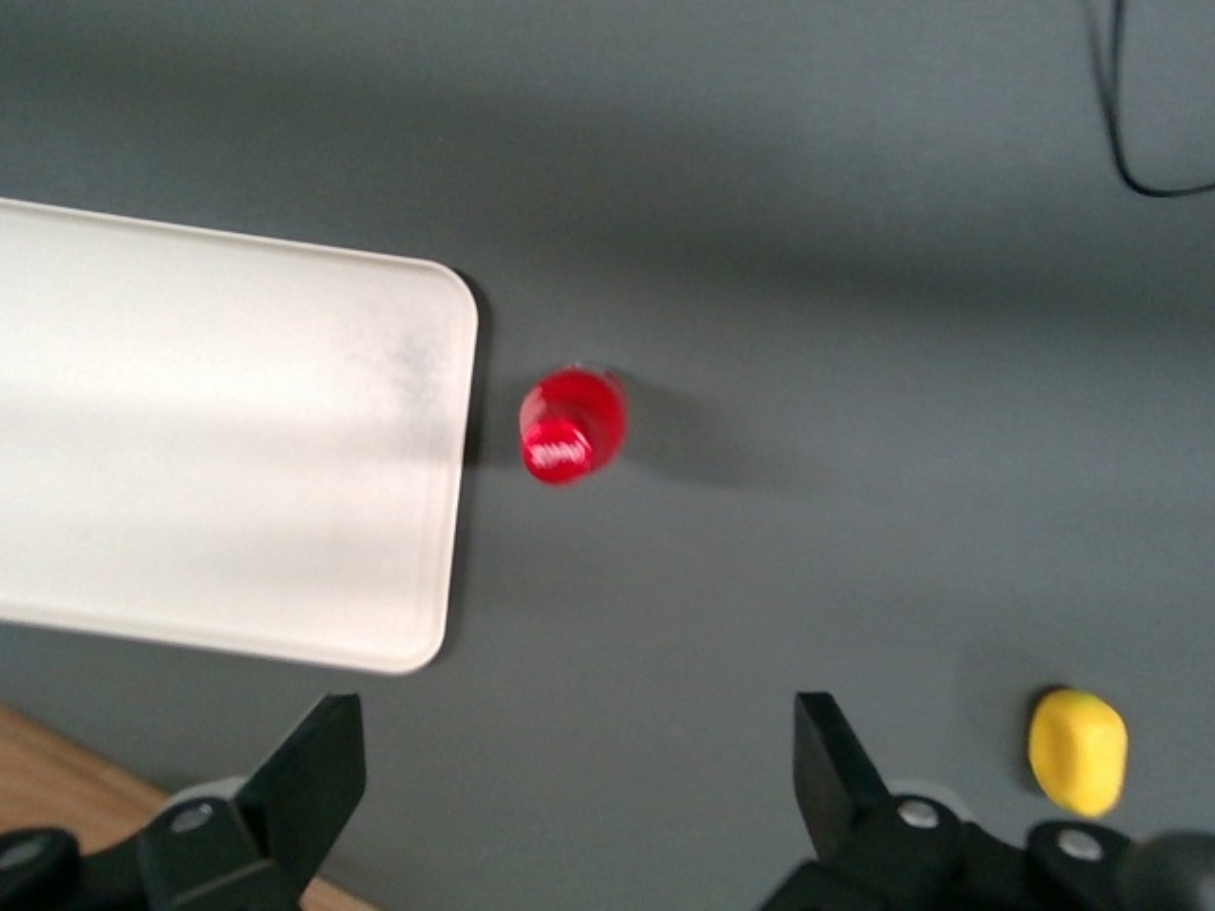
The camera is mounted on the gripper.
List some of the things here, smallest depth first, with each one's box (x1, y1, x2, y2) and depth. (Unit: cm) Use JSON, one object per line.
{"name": "red bottle", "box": [520, 366, 626, 484], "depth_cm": 28.0}
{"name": "white tray", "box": [0, 199, 477, 672], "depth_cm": 44.8}
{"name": "yellow object", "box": [1029, 689, 1128, 818], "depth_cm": 46.5}

